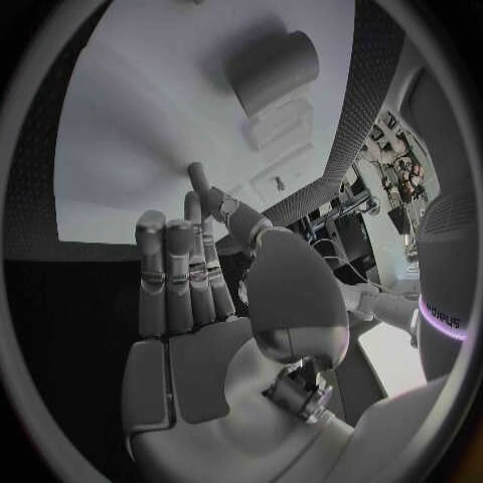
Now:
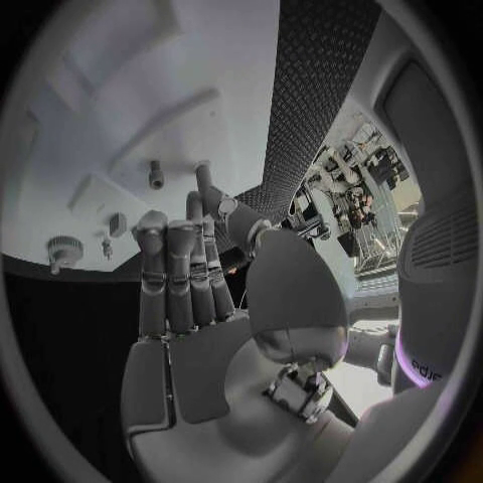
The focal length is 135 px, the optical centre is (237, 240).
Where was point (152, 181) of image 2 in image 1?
[279, 187]
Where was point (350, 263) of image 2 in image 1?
[401, 241]
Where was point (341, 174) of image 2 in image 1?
[388, 143]
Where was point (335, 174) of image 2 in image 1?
[382, 143]
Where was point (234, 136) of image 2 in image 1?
[313, 157]
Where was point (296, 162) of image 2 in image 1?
[345, 158]
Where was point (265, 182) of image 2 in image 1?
[324, 174]
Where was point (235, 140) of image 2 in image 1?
[313, 159]
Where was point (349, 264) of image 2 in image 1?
[400, 242]
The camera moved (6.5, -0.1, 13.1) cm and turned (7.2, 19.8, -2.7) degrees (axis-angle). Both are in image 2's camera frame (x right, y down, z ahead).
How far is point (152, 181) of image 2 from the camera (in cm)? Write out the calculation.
Same point in image 1: (279, 187)
Lens distortion: too large to triangulate
Depth ~ 9.5 cm
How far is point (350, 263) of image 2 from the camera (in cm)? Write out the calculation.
Same point in image 1: (401, 241)
Lens distortion: too large to triangulate
Depth ~ 234.5 cm
